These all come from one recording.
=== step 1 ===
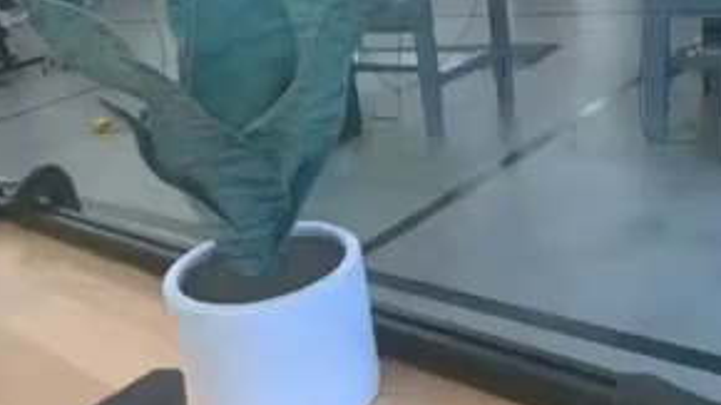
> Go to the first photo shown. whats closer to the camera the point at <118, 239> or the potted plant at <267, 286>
the potted plant at <267, 286>
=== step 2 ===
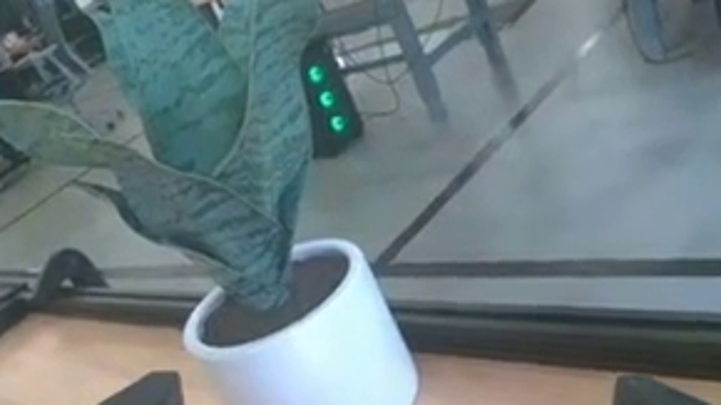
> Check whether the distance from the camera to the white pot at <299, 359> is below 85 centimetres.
yes
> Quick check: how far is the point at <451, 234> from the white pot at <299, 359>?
approx. 221 centimetres
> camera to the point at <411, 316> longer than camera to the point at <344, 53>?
no
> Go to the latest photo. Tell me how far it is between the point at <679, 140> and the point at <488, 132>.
approx. 67 centimetres
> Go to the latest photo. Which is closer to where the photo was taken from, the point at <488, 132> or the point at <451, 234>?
the point at <451, 234>
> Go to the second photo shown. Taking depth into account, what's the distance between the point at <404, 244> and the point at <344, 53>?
approx. 114 centimetres
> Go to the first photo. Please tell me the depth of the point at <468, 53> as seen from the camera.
approx. 362 centimetres
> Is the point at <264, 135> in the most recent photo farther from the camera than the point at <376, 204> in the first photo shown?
no
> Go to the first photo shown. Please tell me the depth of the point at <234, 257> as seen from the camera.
approx. 37 centimetres
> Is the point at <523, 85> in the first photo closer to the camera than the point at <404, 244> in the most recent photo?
no
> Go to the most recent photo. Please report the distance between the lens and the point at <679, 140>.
approx. 249 centimetres
